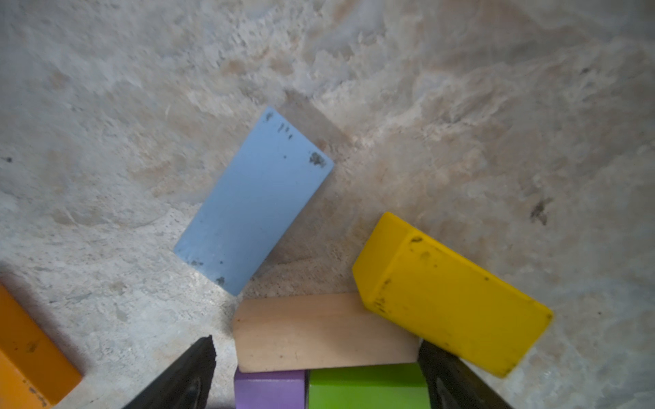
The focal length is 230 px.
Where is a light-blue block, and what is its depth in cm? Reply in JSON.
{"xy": [278, 169], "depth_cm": 7.8}
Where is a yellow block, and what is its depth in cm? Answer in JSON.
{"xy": [421, 286], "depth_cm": 7.2}
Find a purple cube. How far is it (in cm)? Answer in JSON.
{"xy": [262, 389], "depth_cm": 9.8}
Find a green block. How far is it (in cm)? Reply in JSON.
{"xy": [383, 387], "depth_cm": 9.8}
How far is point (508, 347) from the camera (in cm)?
7.6
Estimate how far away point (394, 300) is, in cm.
7.3
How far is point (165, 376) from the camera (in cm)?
7.2
